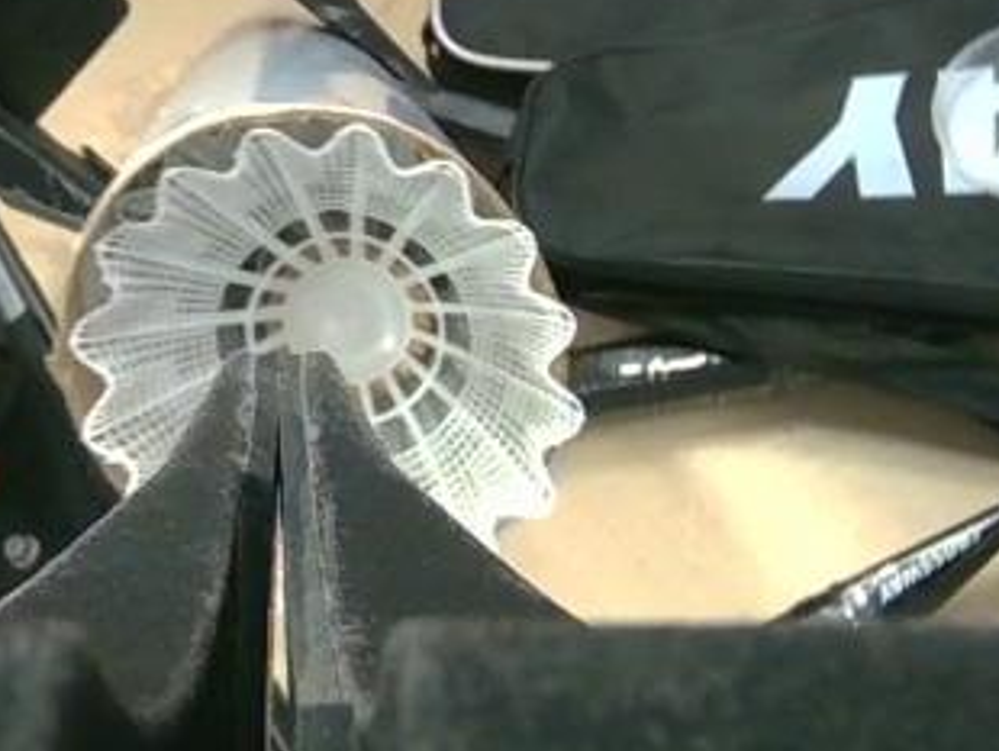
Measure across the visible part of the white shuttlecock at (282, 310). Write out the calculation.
Physical span: about 6.0 cm
Edge pixels: (100, 282), (562, 353)
Apparent span = sqrt((562 - 100)^2 + (353 - 282)^2) = 467 px
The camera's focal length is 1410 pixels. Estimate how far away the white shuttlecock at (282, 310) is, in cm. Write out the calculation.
Depth = focal length * physical span / apparent span = 1410 * 6.0 / 467 = 18.1 cm
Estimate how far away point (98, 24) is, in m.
0.356
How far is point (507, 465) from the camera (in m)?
0.182
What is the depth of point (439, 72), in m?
0.571
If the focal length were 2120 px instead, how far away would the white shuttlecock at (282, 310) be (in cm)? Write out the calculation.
Depth = focal length * physical span / apparent span = 2120 * 6.0 / 467 = 27.2 cm
